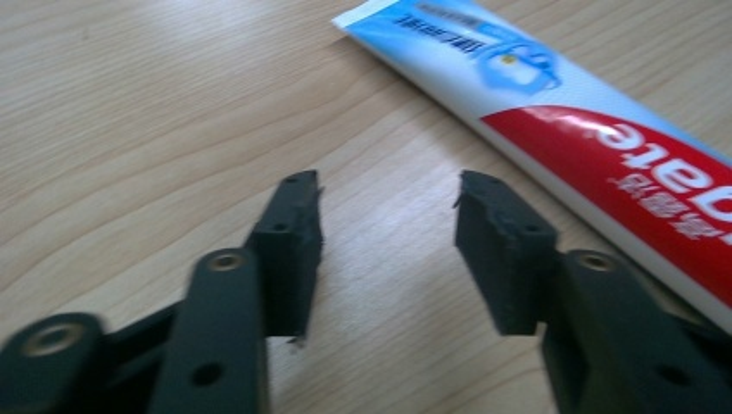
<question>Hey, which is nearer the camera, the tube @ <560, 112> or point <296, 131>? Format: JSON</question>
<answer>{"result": "tube @ <560, 112>"}</answer>
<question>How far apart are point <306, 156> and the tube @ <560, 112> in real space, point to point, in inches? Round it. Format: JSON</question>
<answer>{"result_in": 3}</answer>
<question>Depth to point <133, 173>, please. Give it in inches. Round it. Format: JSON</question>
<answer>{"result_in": 5}</answer>
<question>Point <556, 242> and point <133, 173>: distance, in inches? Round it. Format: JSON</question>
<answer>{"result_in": 5}</answer>
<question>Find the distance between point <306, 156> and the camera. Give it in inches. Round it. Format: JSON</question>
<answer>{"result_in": 6}</answer>
